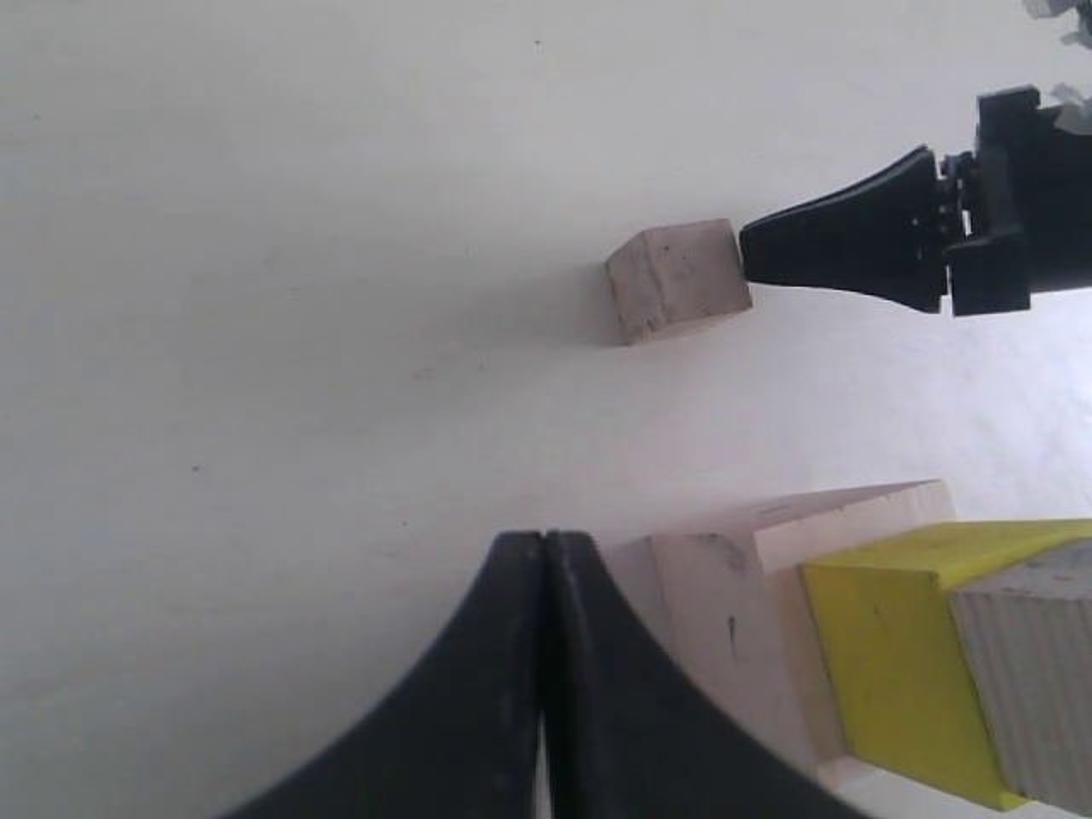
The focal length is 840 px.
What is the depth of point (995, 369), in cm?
41.5
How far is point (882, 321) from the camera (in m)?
0.40
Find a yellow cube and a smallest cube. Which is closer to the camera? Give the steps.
Yellow cube: at (905, 686), depth ≈ 23.3 cm
Smallest cube: at (676, 277), depth ≈ 32.8 cm
Comparison: 23.3 < 32.8
Closer to the camera: yellow cube
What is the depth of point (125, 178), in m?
0.31
